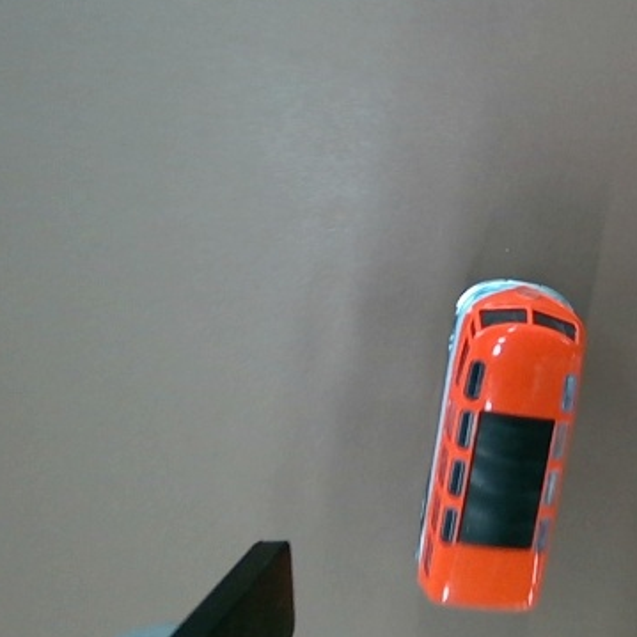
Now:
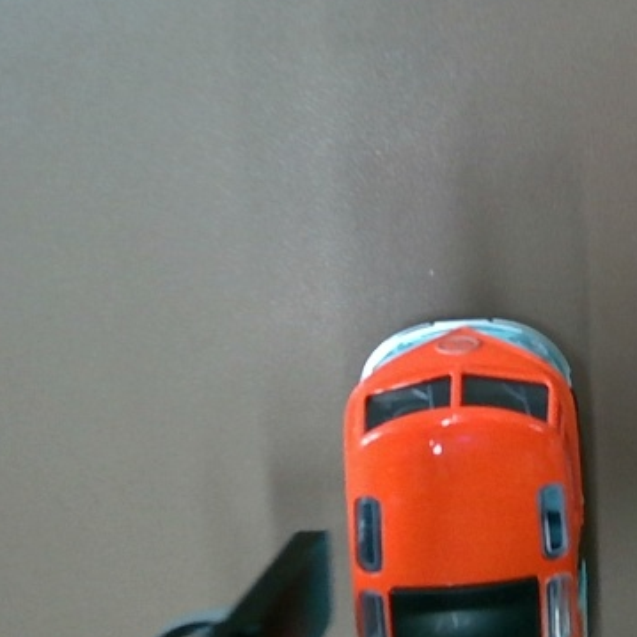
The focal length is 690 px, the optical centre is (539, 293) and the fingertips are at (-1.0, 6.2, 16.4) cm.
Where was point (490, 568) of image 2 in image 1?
[534, 410]
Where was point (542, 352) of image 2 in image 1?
[570, 308]
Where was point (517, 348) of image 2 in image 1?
[559, 303]
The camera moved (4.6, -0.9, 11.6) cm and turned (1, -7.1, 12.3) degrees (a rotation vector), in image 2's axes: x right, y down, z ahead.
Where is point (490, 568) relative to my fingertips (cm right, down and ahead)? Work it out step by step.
In image 1: (534, 410)
Lens distortion: small
Corrected for the turn = (534, 410) rotated by (-1, 7.1, -12.3) degrees = (646, 413)
Shift in x = 646 − 490 = 156 px
Pixels from centre = 646 − 539 = 107 px
Depth = (focal length × move right − pixels from centre × move ahead) ÷ shift = (690 × 4.6 − 107 × 11.6) ÷ 156 = (3174 − 1241.2) ÷ 156 = 1932.8 ÷ 156 = 12.4 cm
Right of the camera = (x − centre x) × depth ÷ focal length = (490 − 539) × 12.4 ÷ 690 = -0.9 cm
Down from the camera = (y − centre y) × depth ÷ focal length = (568 − 293) × 12.4 ÷ 690 = 4.9 cm
Offset = (right, down, depth) − fingertips = (-0.9, 4.9, 12.4) − (-1.0, 6.2, 16.4) = (0.1, -1.3, -4.0) cm
Is that point where the fingertips would close? maybe
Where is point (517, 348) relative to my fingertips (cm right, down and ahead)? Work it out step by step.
In image 1: (559, 303)
Lens distortion: small
Corrected for the turn = (559, 303) rotated by (-1, 7.1, -12.3) degrees = (648, 301)
Shift in x = 648 − 517 = 131 px
Pixels from centre = 648 − 539 = 109 px
Depth = (focal length × move right − pixels from centre × move ahead) ÷ shift = (690 × 4.6 − 109 × 11.6) ÷ 131 = (3174 − 1264.4) ÷ 131 = 1909.6 ÷ 131 = 14.6 cm
Right of the camera = (x − centre x) × depth ÷ focal length = (517 − 539) × 14.6 ÷ 690 = -0.5 cm
Down from the camera = (y − centre y) × depth ÷ focal length = (348 − 293) × 14.6 ÷ 690 = 1.2 cm
Offset = (right, down, depth) − fingertips = (-0.5, 1.2, 14.6) − (-1.0, 6.2, 16.4) = (0.5, -5.0, -1.8) cm
Is that point where the fingertips would close? no
